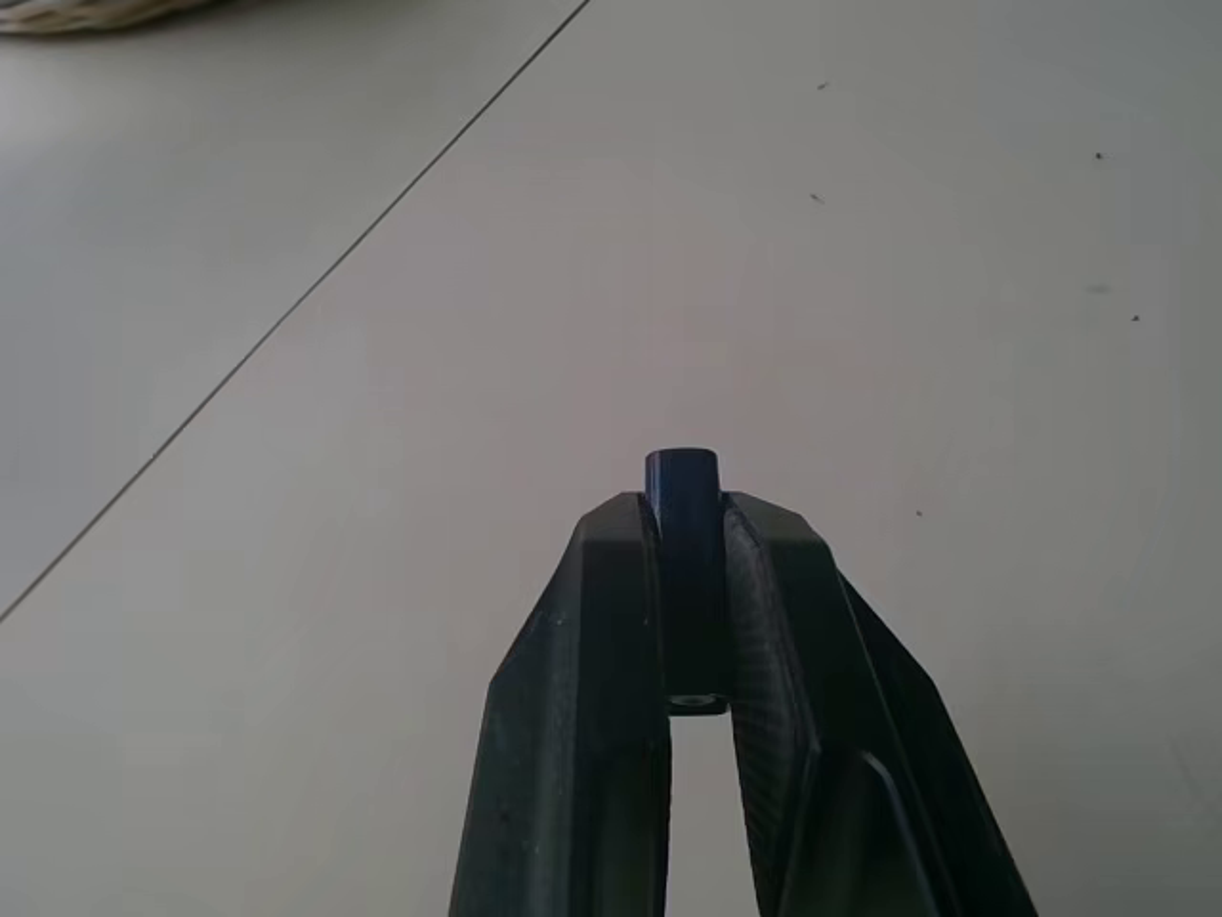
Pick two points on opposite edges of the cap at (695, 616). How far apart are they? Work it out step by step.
Actual span ≈ 3.3 cm
Endpoints: (678, 450), (705, 714)
Span in pixels = √((705 - 678)² + (714 - 450)²) = 265 px
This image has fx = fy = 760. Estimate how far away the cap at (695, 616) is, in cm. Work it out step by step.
Depth = focal length · actual span / span in pixels = 760 · 3.3 / 265 = 9.5 cm
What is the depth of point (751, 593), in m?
0.08
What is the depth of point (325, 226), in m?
0.24
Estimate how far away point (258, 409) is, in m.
0.20
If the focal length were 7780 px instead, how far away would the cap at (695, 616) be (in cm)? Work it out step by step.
Depth = focal length · actual span / span in pixels = 7780 · 3.3 / 265 = 96.9 cm
